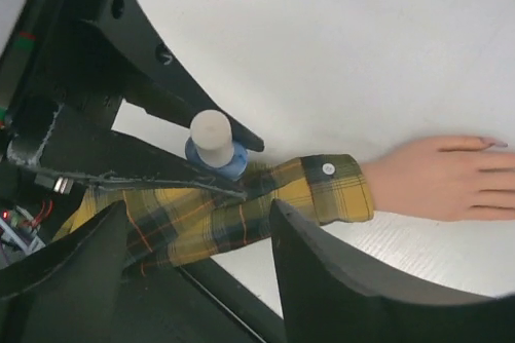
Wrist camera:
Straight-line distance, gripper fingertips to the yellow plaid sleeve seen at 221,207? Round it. 30 centimeters
